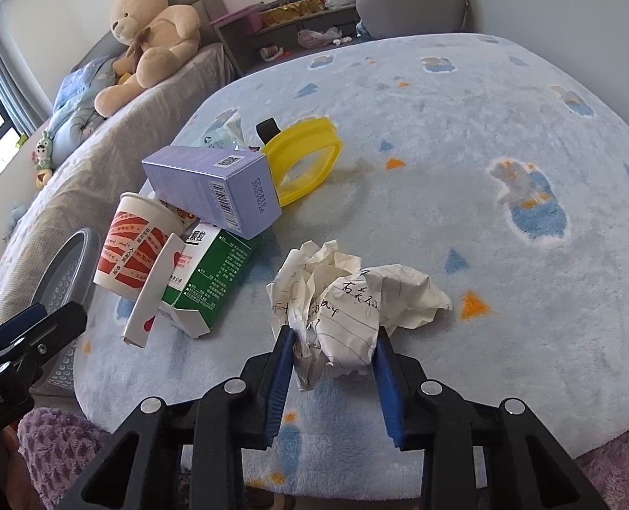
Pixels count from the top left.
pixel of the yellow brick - Not found
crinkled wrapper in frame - Yes
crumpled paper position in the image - x=351, y=298
